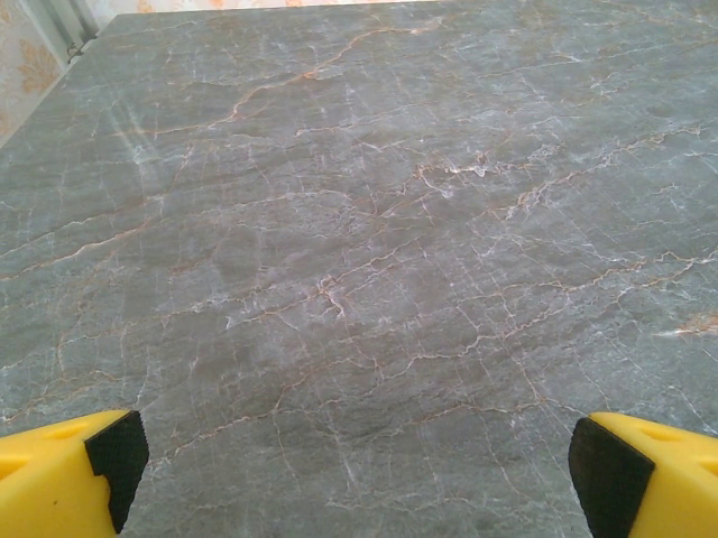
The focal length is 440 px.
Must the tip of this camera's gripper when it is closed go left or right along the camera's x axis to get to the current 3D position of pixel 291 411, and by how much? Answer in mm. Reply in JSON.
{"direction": "left", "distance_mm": 25}

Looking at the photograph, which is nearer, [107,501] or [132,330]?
[107,501]

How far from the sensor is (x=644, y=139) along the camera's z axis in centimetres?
24.4

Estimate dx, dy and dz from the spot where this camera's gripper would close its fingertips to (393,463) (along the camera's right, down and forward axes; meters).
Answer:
(0.012, 0.032, 0.058)

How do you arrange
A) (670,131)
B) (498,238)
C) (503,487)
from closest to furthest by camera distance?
(503,487) < (498,238) < (670,131)

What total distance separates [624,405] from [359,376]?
0.317 feet

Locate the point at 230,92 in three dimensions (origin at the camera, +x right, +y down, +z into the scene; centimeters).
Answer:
(-8.5, -12.3, 30.4)

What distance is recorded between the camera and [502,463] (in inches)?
5.86

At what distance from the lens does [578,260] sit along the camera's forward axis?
0.197 m

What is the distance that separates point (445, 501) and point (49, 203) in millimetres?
254

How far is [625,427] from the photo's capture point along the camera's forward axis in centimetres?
8.0

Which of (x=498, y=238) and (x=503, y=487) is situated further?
(x=498, y=238)

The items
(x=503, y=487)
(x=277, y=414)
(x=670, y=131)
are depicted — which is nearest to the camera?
(x=503, y=487)

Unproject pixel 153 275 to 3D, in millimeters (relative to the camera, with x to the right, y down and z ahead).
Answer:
(-96, 2, 210)

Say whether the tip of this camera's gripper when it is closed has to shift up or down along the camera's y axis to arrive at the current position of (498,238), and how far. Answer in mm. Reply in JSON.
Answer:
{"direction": "up", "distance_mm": 50}

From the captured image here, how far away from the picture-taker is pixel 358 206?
228 millimetres

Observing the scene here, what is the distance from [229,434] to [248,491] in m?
0.022

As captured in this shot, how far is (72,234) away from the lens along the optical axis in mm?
231

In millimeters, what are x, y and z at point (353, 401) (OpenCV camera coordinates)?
(0, 50, 166)

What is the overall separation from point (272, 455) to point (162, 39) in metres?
0.355

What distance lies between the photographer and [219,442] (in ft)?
0.525

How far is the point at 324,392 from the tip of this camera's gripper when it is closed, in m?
0.077

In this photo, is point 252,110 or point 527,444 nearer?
point 527,444

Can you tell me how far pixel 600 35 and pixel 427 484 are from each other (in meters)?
0.332

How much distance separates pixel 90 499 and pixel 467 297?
0.494 feet

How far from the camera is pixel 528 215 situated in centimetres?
21.6

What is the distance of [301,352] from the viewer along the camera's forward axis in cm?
18.0
